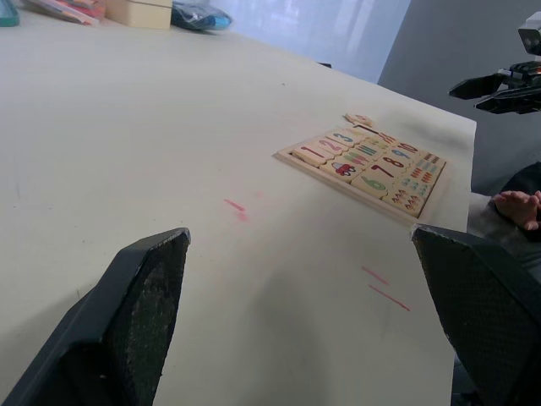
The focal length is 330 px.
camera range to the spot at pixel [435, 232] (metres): 0.092
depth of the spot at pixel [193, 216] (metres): 0.176
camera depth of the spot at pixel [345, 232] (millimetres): 206
